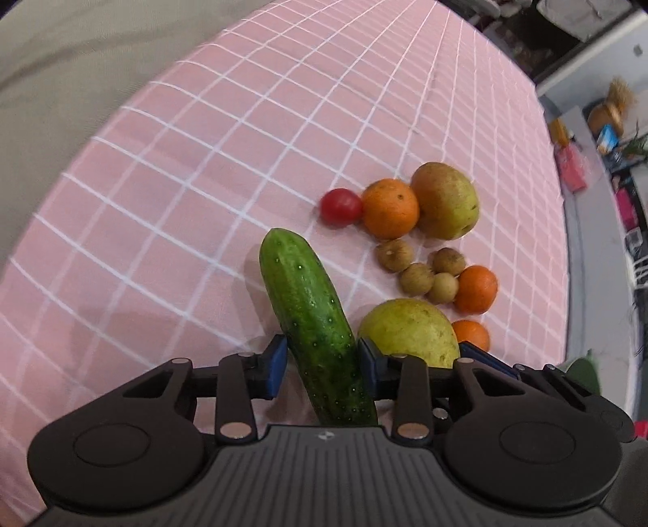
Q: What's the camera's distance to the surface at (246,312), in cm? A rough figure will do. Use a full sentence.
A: From where the picture was taken, the surface at (246,312) is about 19 cm away.
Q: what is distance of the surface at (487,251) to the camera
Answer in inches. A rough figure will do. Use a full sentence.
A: In camera coordinates, the surface at (487,251) has a depth of 12 in.
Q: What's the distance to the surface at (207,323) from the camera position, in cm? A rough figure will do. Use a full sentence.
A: Relative to the camera, the surface at (207,323) sits at a depth of 18 cm.
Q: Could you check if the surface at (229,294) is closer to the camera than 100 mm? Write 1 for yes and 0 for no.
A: 0
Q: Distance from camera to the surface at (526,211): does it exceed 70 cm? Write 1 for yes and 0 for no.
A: 0
